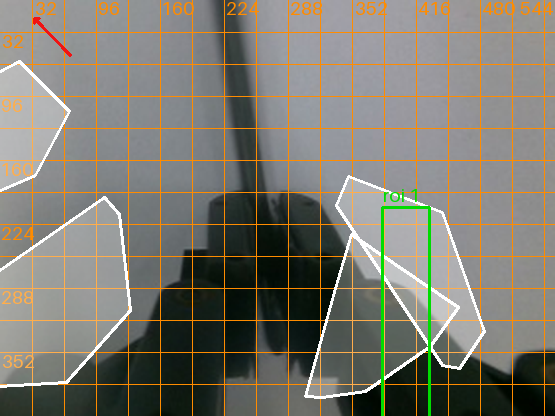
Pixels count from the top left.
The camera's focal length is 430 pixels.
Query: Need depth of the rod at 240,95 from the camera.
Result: 10.4 centimeters
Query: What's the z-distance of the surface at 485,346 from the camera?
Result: 12.1 centimeters
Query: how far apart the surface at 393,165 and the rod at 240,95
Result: 4.2 centimeters
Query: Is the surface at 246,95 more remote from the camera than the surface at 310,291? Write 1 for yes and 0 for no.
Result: 1
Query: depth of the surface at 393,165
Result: 11.1 centimeters
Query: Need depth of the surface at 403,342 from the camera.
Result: 6.0 centimeters
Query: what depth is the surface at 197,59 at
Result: 10.2 centimeters
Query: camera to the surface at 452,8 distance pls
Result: 10.6 centimeters
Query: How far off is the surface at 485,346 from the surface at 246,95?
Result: 9.1 centimeters
